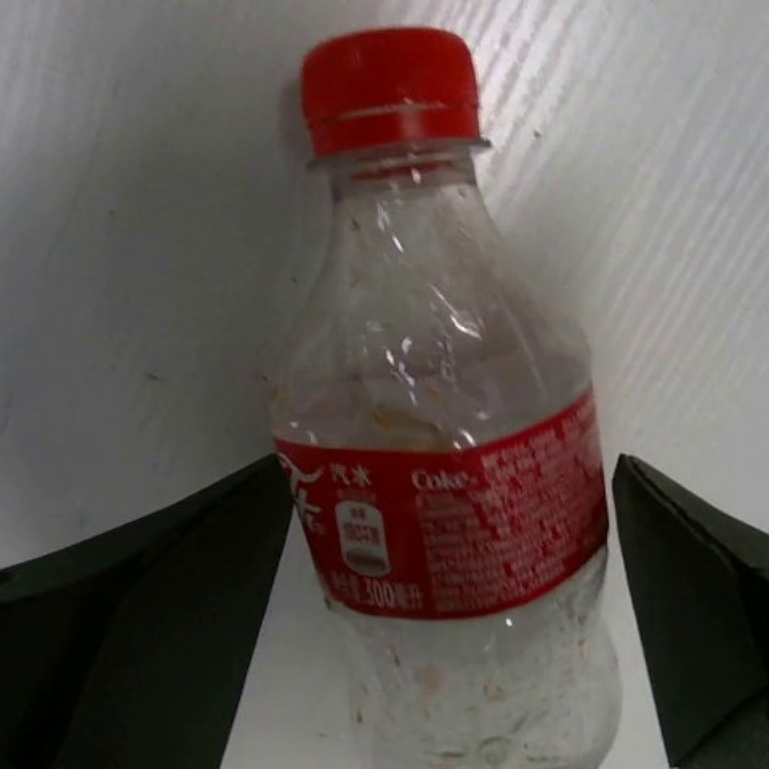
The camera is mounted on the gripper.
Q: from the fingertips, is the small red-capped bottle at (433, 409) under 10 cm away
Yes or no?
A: yes
